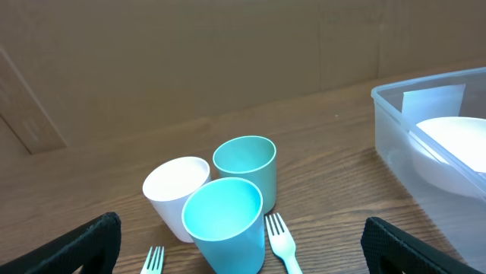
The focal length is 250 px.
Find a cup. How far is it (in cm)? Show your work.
Position in the image: (175, 180)
Edge pixels: (165, 222), (184, 157)
Apparent span = sqrt((184 - 165)^2 + (222 - 157)^2) = 68 px
Physical span: about 7.8 cm
Depth = focal length * physical span / apparent span = 250 * 7.8 / 68 = 28.7 cm
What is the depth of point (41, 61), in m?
0.515
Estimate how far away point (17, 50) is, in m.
0.501
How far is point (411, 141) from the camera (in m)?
0.258
